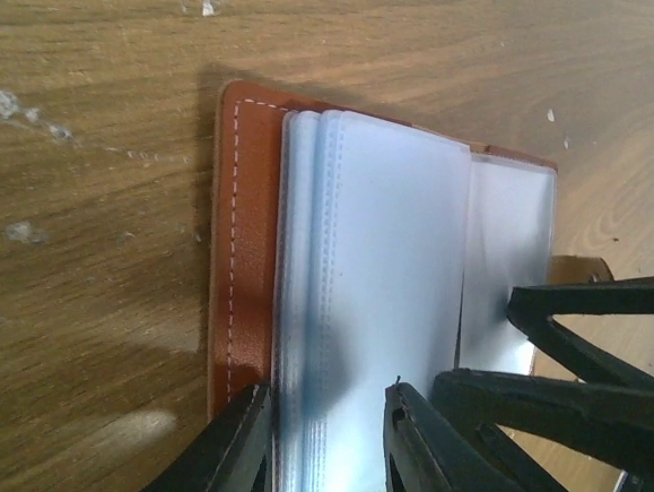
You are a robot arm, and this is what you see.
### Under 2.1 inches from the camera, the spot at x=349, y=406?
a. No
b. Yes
a. No

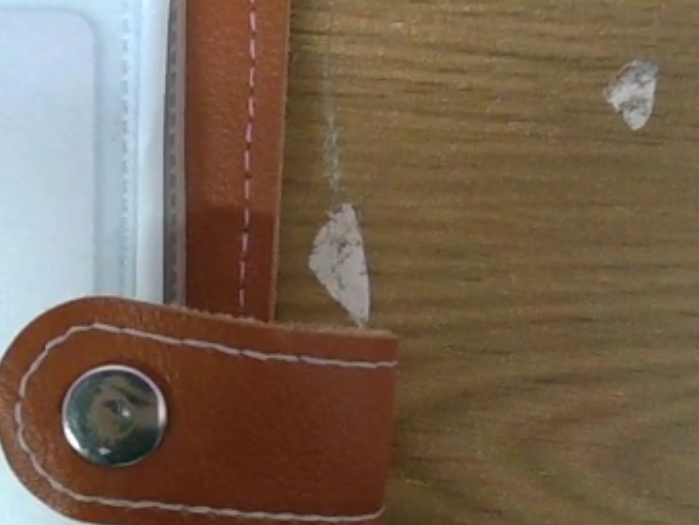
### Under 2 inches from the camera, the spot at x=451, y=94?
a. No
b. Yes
a. No

